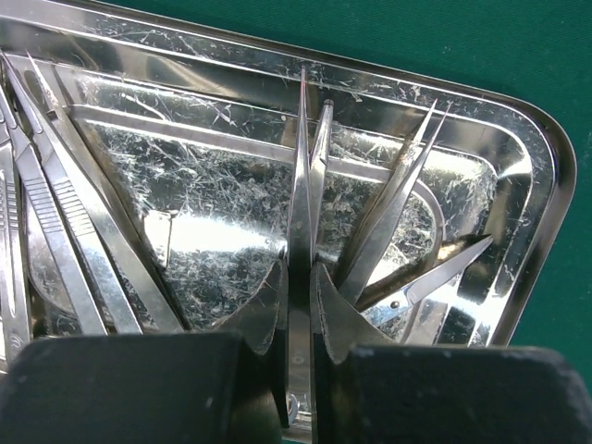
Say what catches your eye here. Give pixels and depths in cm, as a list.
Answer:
- slim silver two-pointed instrument (305,176): 13.9 cm
- tray (523,139): 13.7 cm

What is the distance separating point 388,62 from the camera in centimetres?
13.1

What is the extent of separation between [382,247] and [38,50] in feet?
0.484

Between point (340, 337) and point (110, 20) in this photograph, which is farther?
point (110, 20)

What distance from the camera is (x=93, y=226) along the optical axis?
149 millimetres

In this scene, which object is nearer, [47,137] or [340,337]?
[340,337]

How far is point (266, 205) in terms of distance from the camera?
0.482ft

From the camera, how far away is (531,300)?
0.159 m

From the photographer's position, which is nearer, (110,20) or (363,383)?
(363,383)

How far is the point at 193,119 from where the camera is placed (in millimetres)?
137

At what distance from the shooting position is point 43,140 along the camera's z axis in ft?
0.456

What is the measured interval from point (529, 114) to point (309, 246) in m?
0.096

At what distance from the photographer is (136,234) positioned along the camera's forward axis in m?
0.151

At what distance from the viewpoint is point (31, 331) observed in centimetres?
16.3

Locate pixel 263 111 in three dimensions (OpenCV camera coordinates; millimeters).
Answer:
(-15, -44, 136)

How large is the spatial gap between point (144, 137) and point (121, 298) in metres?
0.071

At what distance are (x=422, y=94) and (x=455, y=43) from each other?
0.068ft

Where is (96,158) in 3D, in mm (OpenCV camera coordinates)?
(-81, -27, 142)
